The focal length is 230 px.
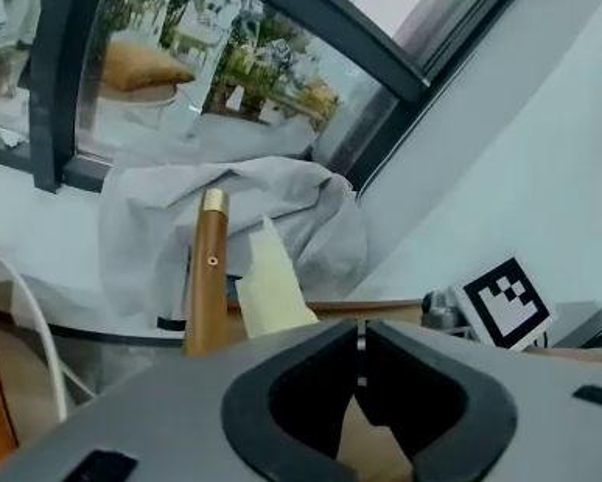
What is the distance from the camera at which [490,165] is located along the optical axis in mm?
433

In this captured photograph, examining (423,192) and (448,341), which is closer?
(448,341)

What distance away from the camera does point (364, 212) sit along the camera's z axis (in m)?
0.75

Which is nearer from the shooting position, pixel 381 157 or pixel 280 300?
pixel 280 300

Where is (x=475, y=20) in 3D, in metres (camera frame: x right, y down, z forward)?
(0.453, -0.616, 0.361)

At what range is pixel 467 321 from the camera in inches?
4.90

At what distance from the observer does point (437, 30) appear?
428 mm

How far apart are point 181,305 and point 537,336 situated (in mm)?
581

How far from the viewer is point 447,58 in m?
0.45

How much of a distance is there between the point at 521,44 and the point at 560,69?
13.2 cm

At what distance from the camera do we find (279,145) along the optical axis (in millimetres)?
780

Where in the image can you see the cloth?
(266, 286)

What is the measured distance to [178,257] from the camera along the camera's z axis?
1.668 feet

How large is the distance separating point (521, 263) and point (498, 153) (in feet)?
1.57

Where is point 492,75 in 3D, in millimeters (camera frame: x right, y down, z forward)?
(472, -423, 377)

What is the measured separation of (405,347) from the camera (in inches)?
3.06

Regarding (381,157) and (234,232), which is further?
(381,157)

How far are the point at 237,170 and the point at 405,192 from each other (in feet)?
1.54

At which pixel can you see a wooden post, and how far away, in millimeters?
(210, 272), 183 millimeters
